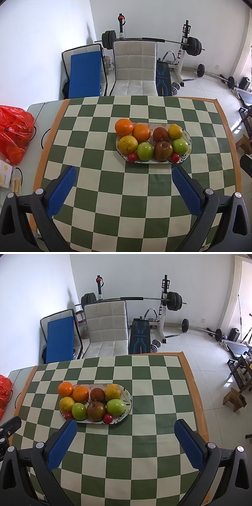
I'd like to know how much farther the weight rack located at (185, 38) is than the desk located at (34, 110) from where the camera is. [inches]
28.3 in.
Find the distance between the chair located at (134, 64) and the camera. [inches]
39.7 in.
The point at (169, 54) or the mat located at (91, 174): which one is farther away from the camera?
The point at (169, 54).
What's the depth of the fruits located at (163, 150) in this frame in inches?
13.3 in.
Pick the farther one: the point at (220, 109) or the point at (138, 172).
The point at (220, 109).
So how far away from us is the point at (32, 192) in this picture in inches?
12.2 in.
